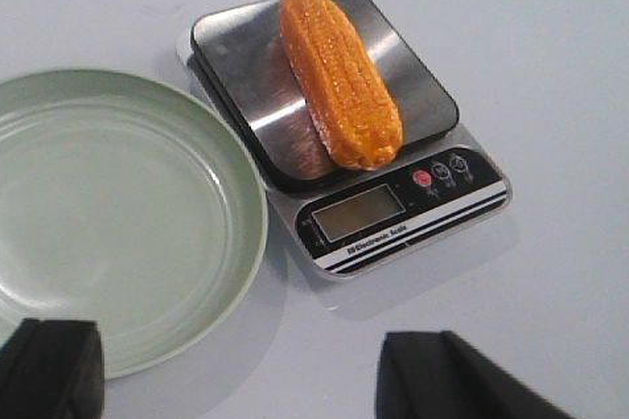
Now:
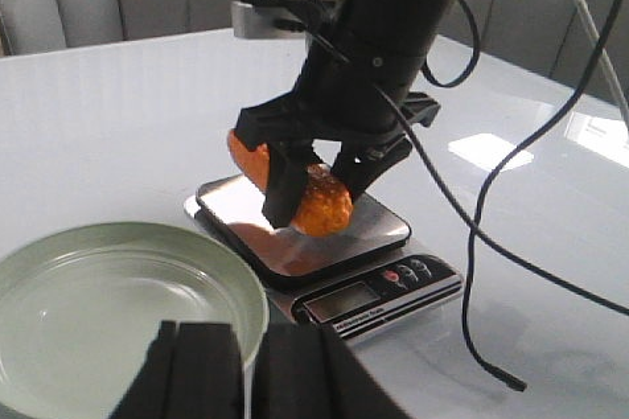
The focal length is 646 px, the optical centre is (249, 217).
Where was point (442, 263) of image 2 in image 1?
[487, 162]
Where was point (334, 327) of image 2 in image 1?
[346, 250]
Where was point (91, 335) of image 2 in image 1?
[51, 230]
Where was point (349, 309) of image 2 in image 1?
[366, 226]
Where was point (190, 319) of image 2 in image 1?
[173, 215]
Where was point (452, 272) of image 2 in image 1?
[498, 177]
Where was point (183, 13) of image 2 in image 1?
out of view
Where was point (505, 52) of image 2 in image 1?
out of view
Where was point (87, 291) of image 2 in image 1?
[48, 164]
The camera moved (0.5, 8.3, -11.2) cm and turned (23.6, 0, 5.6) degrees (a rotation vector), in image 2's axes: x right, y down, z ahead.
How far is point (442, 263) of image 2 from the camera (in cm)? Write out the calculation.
Same point in image 1: (487, 162)
Lens distortion: small
Without the rotation = (487, 162) rotated by (-23.6, 0, -5.6) degrees = (504, 411)
Shift in y = 411 - 263 = 148 px
Pixels from centre = 411 - 217 = 194 px
Depth = (focal length * move down - pixels from centre * move ahead) / shift = (646 * 8.3 - 194 * (-11.2)) / 148 = (5361.8 - (-2172.8)) / 148 = 7534.6 / 148 = 50.9 cm
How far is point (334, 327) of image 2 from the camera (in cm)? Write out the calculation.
Same point in image 1: (346, 250)
Lens distortion: small
Without the rotation = (346, 250) rotated by (-23.6, 0, -5.6) degrees = (374, 527)
Shift in y = 527 - 327 = 200 px
Pixels from centre = 527 - 217 = 310 px
Depth = (focal length * move down - pixels from centre * move ahead) / shift = (646 * 8.3 - 310 * (-11.2)) / 200 = (5361.8 - (-3472)) / 200 = 8833.8 / 200 = 44.2 cm
